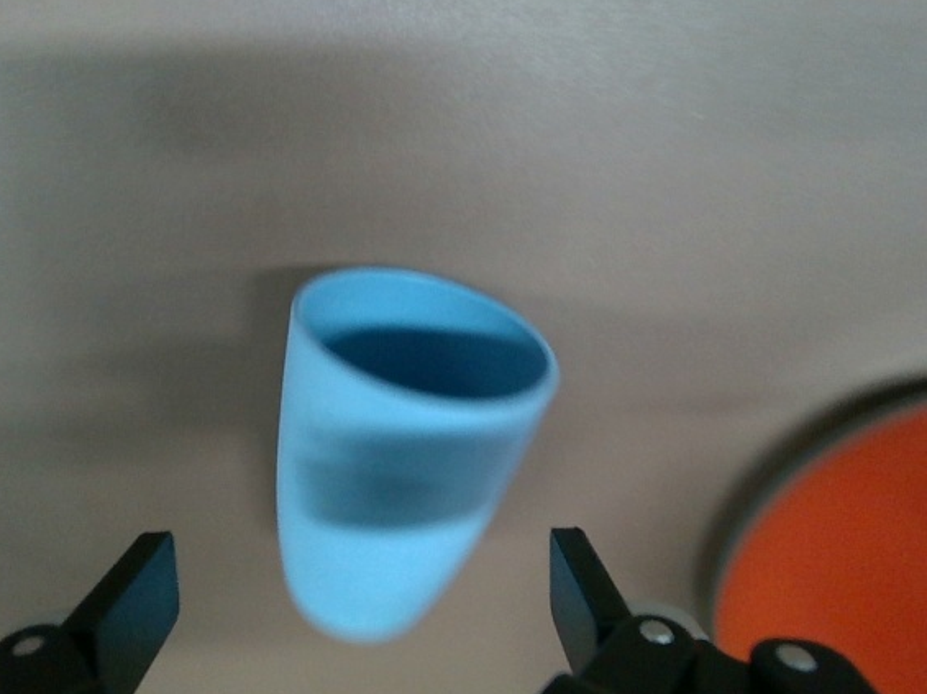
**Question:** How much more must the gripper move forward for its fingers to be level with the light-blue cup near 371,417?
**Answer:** About 0.006 m along the axis.

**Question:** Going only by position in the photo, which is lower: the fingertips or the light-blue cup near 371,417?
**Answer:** In the photo, the fingertips appear lower than the light-blue cup near 371,417.

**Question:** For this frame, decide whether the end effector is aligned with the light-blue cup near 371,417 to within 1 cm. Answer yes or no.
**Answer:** no

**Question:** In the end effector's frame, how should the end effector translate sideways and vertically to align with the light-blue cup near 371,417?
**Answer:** It's 0.002 m right and 0.031 m up in the gripper's frame.

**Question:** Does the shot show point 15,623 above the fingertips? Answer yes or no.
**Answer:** No.

